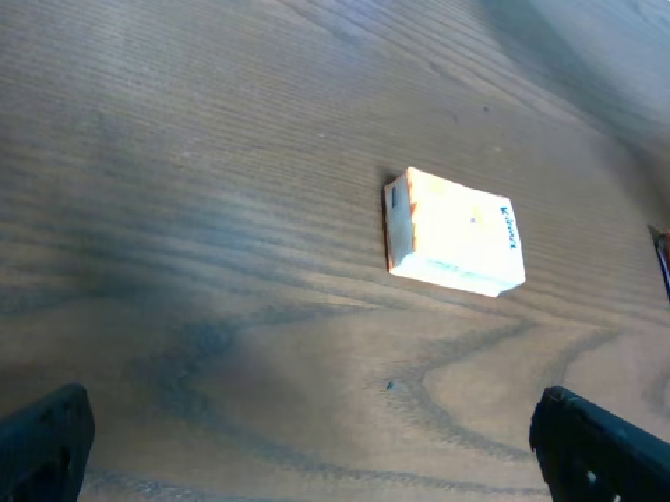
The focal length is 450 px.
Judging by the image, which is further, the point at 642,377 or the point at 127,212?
the point at 642,377

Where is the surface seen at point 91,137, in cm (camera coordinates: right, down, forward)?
(-10.2, -4.8, 18.3)

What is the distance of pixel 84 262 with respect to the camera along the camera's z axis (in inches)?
6.41

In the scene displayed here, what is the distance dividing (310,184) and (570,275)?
191mm

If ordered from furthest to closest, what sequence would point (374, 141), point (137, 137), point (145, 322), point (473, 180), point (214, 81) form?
point (473, 180)
point (374, 141)
point (214, 81)
point (137, 137)
point (145, 322)

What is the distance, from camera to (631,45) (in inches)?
21.27

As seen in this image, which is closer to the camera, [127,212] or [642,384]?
[127,212]

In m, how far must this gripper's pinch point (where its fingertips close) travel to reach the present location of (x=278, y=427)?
0.088

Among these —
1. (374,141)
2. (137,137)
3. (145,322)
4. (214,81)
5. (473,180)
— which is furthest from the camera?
(473,180)

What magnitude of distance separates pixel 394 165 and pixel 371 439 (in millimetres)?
150

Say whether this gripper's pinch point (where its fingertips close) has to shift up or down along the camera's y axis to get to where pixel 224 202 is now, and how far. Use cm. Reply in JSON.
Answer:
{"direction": "up", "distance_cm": 5.6}

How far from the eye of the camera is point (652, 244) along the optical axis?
1.235 feet

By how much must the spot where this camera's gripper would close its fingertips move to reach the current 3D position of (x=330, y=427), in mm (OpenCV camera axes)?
(4, 38, 90)

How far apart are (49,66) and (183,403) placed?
153 millimetres

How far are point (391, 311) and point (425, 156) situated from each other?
109 mm

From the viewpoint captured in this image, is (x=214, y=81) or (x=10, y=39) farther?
(x=214, y=81)

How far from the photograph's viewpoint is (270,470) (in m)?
0.167

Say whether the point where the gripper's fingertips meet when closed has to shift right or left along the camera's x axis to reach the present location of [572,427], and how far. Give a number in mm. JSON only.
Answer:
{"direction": "right", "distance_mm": 48}

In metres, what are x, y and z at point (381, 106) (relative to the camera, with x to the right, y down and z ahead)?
(0.028, -0.089, 0.281)

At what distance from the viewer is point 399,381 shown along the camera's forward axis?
0.210 m

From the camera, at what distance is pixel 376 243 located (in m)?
0.236

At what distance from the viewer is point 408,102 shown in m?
0.296

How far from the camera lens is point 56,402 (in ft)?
0.269

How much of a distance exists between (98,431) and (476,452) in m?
0.165

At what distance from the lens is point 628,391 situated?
288 millimetres

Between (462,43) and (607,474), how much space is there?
354 mm

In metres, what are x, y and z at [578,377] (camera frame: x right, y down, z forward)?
(0.142, 0.074, 0.271)
